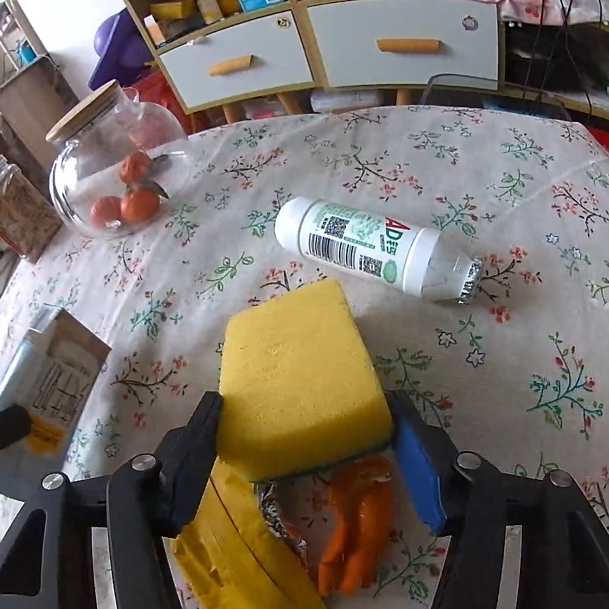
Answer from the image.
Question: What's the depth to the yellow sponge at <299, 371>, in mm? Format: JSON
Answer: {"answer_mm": 117}

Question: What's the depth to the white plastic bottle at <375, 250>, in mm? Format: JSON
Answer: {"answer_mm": 155}

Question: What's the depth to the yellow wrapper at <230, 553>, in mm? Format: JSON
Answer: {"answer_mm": 113}

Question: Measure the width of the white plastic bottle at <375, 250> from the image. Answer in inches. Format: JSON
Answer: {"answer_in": 1.3}

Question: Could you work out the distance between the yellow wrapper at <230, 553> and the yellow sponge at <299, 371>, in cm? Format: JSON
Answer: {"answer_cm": 8.8}

